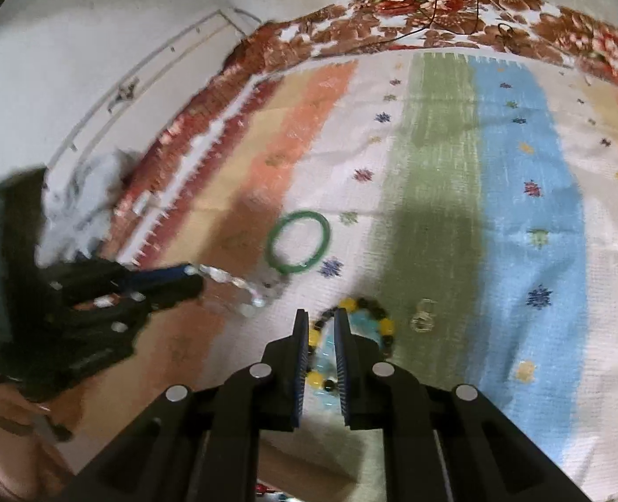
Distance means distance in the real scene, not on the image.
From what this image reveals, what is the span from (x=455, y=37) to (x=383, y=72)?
24.2cm

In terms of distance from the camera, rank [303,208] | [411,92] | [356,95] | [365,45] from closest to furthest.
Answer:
1. [303,208]
2. [411,92]
3. [356,95]
4. [365,45]

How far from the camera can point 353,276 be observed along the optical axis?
0.783 ft

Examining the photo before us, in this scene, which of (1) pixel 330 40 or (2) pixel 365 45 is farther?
(1) pixel 330 40

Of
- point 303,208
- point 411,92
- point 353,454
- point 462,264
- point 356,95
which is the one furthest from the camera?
point 356,95

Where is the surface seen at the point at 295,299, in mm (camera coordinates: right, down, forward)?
(-13, 45, 250)

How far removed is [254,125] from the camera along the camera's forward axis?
1.521 ft

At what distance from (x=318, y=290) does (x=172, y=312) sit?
0.612 ft

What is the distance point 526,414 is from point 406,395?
6.21 inches

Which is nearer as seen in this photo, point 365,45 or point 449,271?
point 449,271

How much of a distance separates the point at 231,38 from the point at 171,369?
1164 mm

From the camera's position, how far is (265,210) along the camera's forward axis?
32.6 cm

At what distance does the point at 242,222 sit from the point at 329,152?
142mm

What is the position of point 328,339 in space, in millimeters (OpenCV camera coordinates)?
(16, 74, 218)

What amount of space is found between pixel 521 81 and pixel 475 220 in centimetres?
31.9

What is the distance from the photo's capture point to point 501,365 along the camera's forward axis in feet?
0.487

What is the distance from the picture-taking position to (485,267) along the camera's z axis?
0.625 ft

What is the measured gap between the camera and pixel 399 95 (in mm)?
349

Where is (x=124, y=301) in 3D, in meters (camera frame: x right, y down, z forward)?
(-0.107, 0.028, 0.128)

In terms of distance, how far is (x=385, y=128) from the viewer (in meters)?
0.321

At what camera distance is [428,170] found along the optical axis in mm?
262

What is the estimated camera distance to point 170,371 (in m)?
0.252
